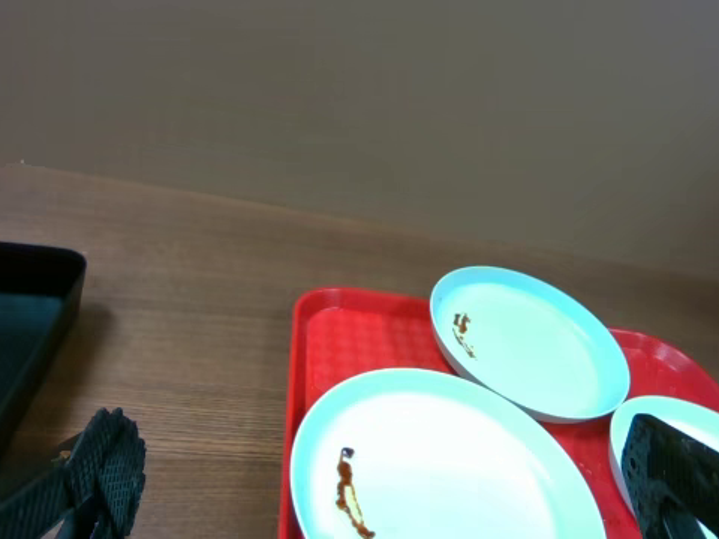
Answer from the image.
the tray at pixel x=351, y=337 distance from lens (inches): 16.2
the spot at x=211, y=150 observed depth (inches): 22.8
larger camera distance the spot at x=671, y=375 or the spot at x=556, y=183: spot at x=556, y=183
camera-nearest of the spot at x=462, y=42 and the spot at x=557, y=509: spot at x=557, y=509
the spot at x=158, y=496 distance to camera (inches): 10.2
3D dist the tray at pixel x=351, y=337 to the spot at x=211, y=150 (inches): 12.1
